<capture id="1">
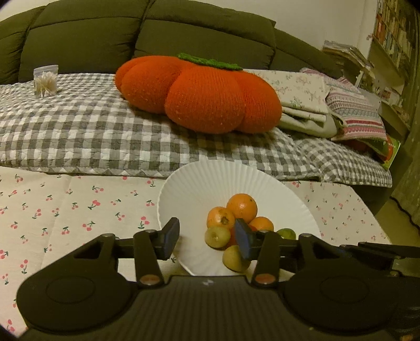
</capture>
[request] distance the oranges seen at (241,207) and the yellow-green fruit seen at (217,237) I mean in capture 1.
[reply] That's roughly 0.058 m.
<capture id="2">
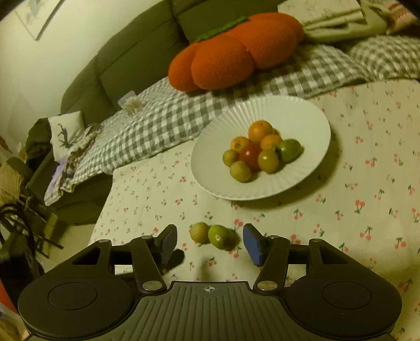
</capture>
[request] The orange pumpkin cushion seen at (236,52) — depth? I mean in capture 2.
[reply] Somewhere near 0.303 m.
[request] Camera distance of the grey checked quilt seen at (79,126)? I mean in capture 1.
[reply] 0.255 m, roughly.
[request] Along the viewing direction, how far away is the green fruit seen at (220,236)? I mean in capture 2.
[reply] It's roughly 0.220 m from the lens.
